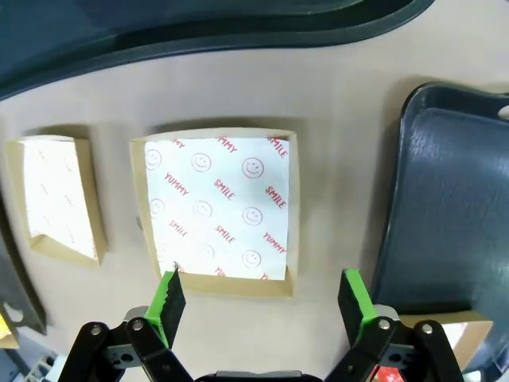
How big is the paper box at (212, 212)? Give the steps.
Real size ≈ 13.7 cm
Opposite edges: (140, 212), (298, 212)
Size in pixels = 298 − 140 = 158 px
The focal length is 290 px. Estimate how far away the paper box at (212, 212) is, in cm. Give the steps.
Depth = focal length × real size ÷ size in pixels = 290 × 13.7 ÷ 158 = 25.1 cm
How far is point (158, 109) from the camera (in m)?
0.231
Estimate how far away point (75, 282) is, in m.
0.335
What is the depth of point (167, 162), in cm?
24.0
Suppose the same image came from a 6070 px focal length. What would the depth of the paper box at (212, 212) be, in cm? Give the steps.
Depth = focal length × real size ÷ size in pixels = 6070 × 13.7 ÷ 158 = 526.3 cm
